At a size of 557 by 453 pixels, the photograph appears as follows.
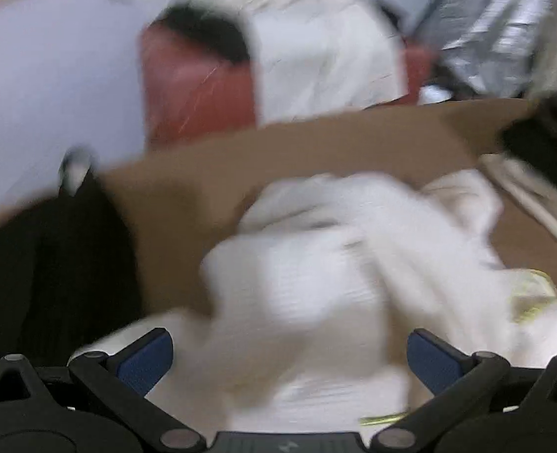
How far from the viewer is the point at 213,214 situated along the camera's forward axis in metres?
0.32

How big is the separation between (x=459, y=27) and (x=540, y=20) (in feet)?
0.83

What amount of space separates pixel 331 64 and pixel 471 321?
0.40m

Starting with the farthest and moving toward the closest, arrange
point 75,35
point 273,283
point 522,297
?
point 75,35
point 522,297
point 273,283

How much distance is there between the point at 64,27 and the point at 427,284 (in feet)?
3.06

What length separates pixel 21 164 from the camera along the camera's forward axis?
82.7cm

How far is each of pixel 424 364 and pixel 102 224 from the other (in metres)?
0.26

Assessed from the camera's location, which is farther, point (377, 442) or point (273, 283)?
point (273, 283)

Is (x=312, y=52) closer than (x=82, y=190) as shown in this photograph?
No

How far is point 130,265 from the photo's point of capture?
267 millimetres

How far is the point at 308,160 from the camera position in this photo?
38.6cm

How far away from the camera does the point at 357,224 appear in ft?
0.65

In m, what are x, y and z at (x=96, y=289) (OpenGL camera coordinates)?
(-0.131, -0.043, -0.242)

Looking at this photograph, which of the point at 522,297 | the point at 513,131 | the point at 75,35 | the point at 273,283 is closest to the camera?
the point at 273,283

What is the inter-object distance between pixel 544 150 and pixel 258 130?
1.100 ft

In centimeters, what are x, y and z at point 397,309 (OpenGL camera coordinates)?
(6.2, -4.2, -18.3)

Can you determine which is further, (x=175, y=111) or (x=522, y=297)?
(x=175, y=111)

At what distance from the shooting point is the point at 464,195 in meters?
0.27

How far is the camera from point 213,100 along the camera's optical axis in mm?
481

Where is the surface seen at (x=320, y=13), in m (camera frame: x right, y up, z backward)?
(0.057, 0.302, -0.460)

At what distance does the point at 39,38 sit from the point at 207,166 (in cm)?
70.8

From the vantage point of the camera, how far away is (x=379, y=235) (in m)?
0.20

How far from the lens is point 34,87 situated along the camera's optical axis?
73.7 cm
